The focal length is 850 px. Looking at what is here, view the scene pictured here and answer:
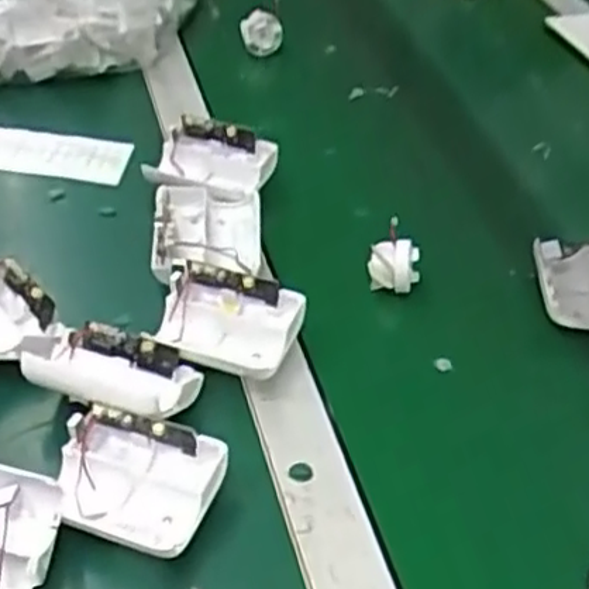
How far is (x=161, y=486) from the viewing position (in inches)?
16.60

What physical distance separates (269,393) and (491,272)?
20.8 cm

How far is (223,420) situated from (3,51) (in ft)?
1.319

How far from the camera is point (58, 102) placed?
2.430 ft

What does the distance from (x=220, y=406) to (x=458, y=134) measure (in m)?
0.388

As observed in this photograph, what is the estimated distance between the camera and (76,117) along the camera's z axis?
0.756m

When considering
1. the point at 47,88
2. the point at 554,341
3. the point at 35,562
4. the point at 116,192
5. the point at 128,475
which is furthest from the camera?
the point at 47,88

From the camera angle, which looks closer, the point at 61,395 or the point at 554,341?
the point at 61,395

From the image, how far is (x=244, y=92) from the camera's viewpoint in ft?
2.710

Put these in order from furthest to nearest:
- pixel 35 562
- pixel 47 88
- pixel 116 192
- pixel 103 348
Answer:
pixel 47 88 > pixel 116 192 > pixel 103 348 > pixel 35 562

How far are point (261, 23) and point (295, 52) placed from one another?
0.048 m

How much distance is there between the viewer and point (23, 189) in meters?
0.621

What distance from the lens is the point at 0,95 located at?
0.726 m

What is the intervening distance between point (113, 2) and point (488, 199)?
362 millimetres

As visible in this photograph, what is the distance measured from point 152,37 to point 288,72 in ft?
0.464

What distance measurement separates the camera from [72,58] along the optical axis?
71.8cm

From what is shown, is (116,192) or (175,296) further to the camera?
(116,192)

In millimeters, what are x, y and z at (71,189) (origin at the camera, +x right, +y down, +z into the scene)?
(-162, -75, 622)

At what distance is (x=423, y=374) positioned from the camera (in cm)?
53.3

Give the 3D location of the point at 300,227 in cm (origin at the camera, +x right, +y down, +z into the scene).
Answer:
(0.4, -4.7, 61.9)

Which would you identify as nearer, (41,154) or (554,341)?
(554,341)

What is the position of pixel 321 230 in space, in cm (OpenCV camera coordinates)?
(2.0, -4.6, 62.1)

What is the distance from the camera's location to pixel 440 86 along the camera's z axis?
0.826 m
